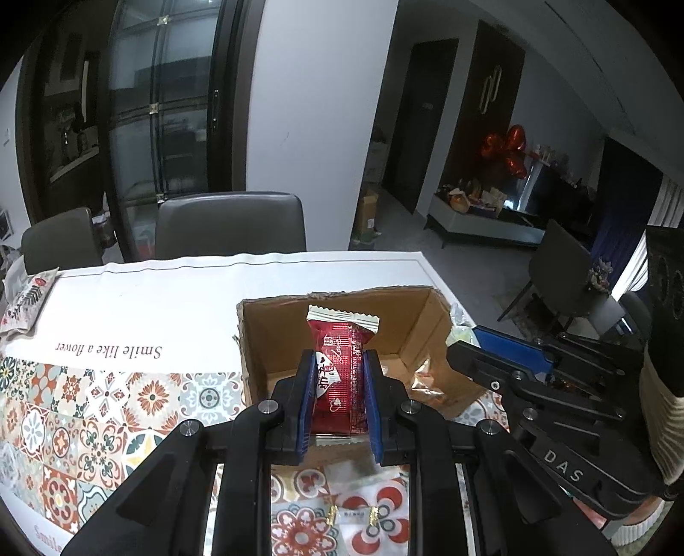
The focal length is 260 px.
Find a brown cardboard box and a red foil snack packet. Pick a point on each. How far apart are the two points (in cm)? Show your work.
Brown cardboard box: pixel (364, 223), depth ≈ 151.0 cm
Red foil snack packet: pixel (340, 335), depth ≈ 11.7 cm
Difference across the image ≈ 44.5 cm
Depth difference = 151.0 - 11.7 = 139.3 cm
Distance = sqrt(difference across the image^2 + depth difference^2) = sqrt(44.5^2 + 139.3^2) = 146.2 cm
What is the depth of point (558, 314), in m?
1.130
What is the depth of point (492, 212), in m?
2.155
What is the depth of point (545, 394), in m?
0.082
